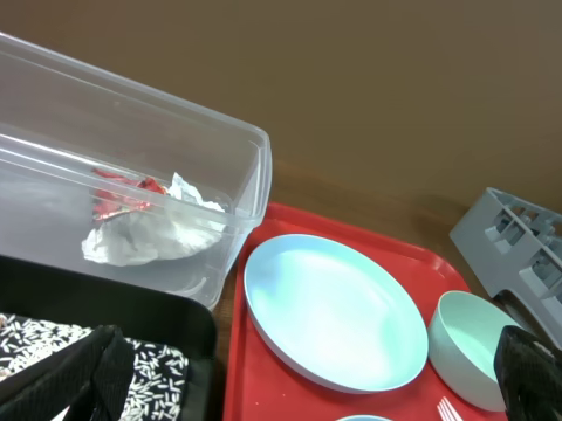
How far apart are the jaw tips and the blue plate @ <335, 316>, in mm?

274 mm

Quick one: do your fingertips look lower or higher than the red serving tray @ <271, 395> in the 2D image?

higher

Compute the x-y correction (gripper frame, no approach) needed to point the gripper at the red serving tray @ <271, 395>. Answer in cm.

3.0 cm to the left, then 16.3 cm down

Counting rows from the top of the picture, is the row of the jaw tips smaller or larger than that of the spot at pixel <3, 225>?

larger

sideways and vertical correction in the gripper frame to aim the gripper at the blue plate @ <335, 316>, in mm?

20 mm to the right, then 176 mm down

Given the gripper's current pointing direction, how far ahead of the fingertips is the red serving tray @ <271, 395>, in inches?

4.4 in

